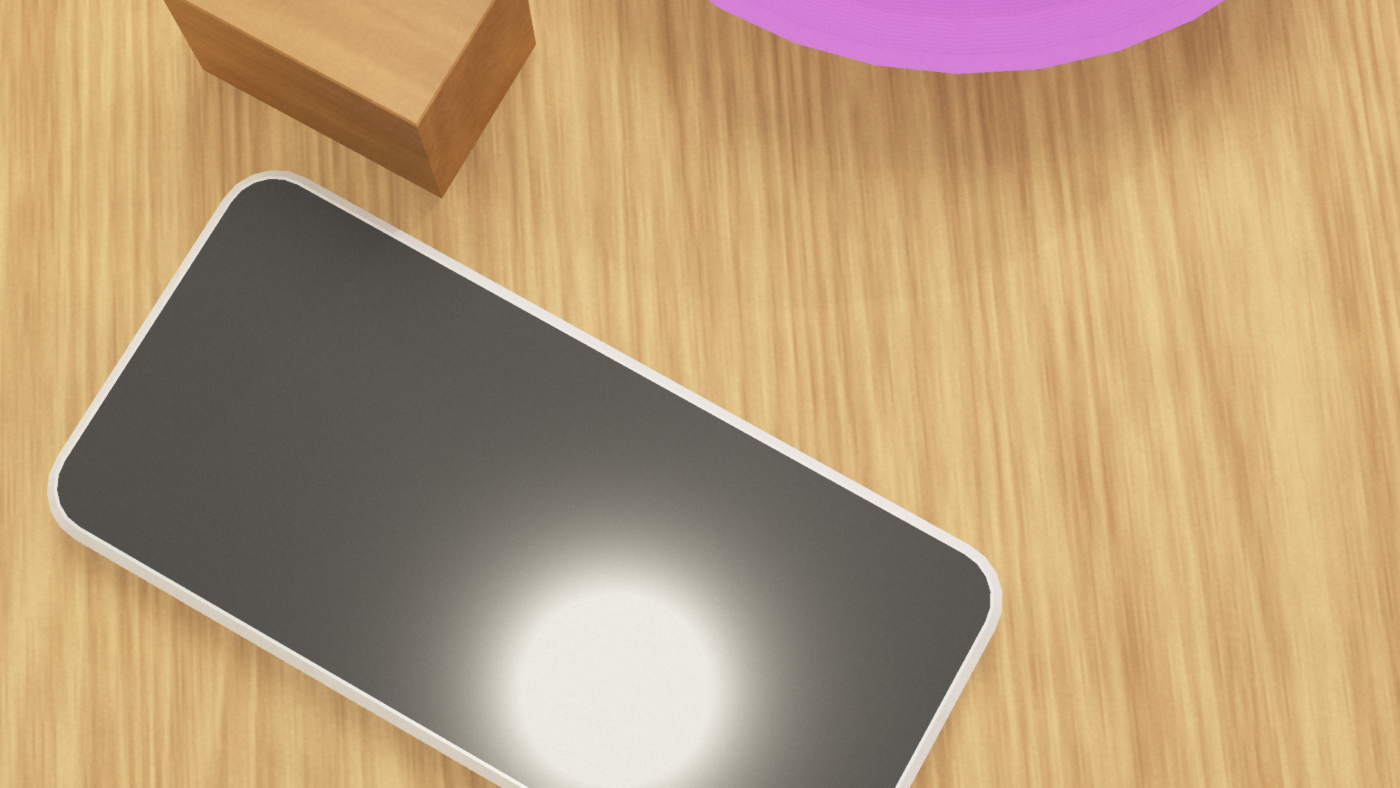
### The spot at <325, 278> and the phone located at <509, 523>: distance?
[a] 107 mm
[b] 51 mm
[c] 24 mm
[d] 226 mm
b

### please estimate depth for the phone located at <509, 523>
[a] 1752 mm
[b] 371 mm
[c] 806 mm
b

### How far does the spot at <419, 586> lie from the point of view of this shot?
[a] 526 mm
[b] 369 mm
b

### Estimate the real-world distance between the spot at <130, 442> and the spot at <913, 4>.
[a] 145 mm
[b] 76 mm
a

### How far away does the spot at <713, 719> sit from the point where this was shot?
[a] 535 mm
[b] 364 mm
b

